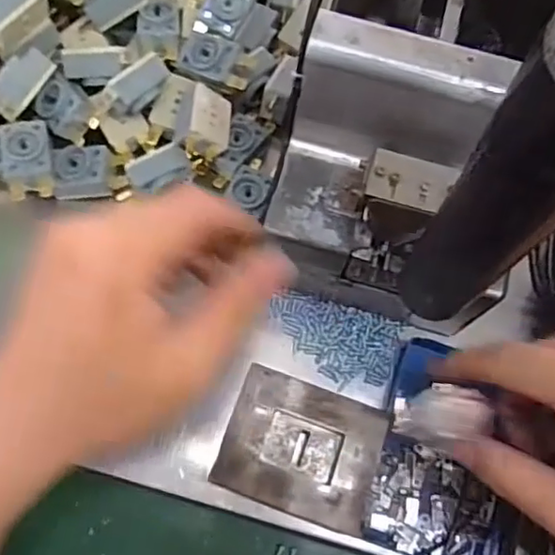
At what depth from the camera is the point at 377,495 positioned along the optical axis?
1.087 feet

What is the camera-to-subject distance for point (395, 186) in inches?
11.20

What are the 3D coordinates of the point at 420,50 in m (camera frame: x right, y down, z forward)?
(0.061, -0.096, 0.261)

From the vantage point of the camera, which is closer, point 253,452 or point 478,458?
point 478,458

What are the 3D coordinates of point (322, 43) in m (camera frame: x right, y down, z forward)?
(0.019, -0.100, 0.261)

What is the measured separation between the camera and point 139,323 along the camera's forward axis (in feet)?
0.74

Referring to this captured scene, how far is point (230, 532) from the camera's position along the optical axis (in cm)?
34.3

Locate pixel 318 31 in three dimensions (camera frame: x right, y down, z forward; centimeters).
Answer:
(1.8, -10.5, 26.1)

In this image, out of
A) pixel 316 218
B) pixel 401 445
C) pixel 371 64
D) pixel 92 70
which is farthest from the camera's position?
pixel 92 70

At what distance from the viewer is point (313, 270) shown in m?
0.34

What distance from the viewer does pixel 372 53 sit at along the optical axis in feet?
0.85

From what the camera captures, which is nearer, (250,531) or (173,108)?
(250,531)

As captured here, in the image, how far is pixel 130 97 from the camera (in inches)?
14.12

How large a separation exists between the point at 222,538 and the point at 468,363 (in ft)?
0.56

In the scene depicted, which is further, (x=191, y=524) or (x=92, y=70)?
(x=92, y=70)

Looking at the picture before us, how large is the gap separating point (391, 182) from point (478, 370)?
0.09m

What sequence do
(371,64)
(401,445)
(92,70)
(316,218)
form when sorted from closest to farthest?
(371,64)
(316,218)
(401,445)
(92,70)

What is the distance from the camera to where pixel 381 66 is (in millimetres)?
260

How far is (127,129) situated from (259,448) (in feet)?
0.69

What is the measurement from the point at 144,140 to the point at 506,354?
25.2 centimetres

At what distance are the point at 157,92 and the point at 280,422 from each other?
8.28 inches

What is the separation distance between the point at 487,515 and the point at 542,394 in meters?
0.10

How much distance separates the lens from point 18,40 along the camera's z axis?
1.194 feet
